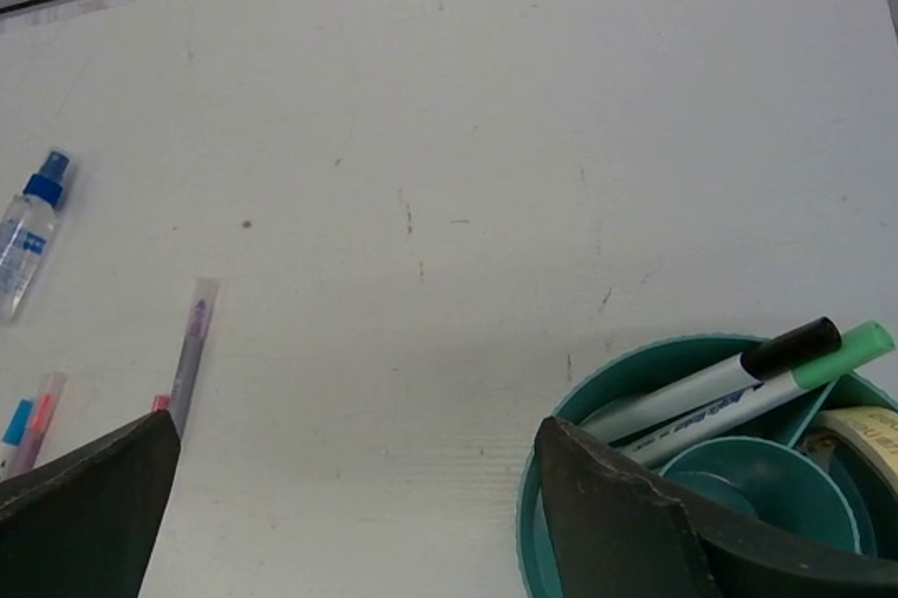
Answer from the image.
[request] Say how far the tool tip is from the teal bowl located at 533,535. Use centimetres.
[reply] 15.1
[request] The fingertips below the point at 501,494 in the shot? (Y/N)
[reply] N
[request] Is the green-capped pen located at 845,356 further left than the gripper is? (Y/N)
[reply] N
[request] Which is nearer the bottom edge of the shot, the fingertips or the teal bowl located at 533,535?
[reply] the teal bowl located at 533,535
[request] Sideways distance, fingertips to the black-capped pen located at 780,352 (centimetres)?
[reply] right 14.8
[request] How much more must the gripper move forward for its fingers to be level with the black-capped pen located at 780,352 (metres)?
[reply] 0.067
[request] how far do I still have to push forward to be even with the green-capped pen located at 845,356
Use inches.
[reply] 2.3
